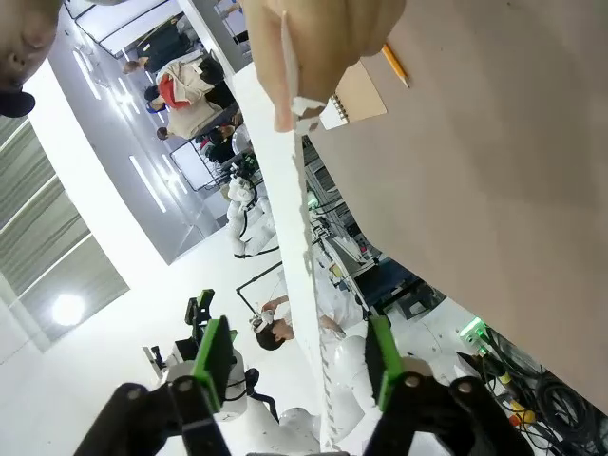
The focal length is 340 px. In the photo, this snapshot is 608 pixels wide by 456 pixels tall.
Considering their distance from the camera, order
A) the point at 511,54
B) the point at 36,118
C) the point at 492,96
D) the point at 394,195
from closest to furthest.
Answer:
the point at 511,54 → the point at 492,96 → the point at 394,195 → the point at 36,118

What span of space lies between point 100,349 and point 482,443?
5.071 meters

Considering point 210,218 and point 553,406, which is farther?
point 210,218

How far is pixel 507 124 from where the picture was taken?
21.6 centimetres

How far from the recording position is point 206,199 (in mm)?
6227

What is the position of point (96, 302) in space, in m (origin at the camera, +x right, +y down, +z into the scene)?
(-3.026, 0.939, 4.326)

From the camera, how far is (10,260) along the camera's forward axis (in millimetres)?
3763

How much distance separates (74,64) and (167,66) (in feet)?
6.214

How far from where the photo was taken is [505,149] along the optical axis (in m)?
0.235

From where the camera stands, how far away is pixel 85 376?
3.827 meters

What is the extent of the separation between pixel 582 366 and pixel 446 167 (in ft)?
0.861

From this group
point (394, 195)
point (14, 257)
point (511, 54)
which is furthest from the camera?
point (14, 257)

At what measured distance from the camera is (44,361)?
3.793m

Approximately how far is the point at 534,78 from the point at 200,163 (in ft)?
20.279

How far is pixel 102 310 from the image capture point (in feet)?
14.176

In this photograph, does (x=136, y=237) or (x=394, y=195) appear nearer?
(x=394, y=195)

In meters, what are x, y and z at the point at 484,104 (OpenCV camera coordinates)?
(0.138, -0.103, 0.229)

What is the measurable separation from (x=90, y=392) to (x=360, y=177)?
4884 mm

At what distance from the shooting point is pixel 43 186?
371.0 cm

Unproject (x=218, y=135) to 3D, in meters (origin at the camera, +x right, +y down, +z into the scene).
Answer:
(-1.056, -1.243, 3.987)

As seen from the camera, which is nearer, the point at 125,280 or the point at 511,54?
the point at 511,54

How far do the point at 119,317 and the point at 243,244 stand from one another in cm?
261.5

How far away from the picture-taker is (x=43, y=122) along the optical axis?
3372mm
